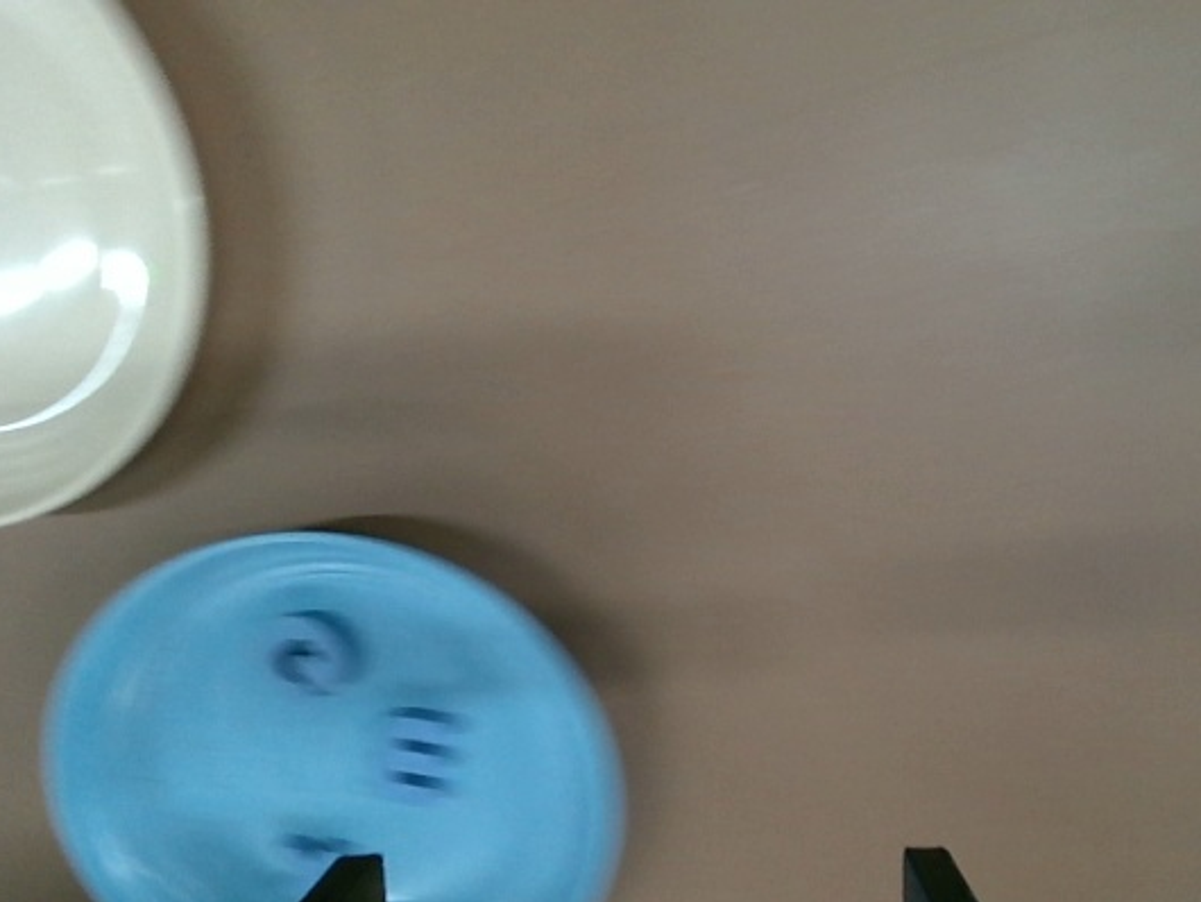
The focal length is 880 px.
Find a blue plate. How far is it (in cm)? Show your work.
Position in the image: (293, 701)
Edge pixels: (55, 691), (617, 853)
Size in pixels = √((617 - 55)² + (853 - 691)²) = 585 px
Physical size ≈ 20.1 cm
Distance from the camera = focal length · physical size / size in pixels = 880 · 20.1 / 585 = 30.2 cm
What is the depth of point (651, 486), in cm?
30.4
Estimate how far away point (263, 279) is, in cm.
28.5
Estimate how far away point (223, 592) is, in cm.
30.2
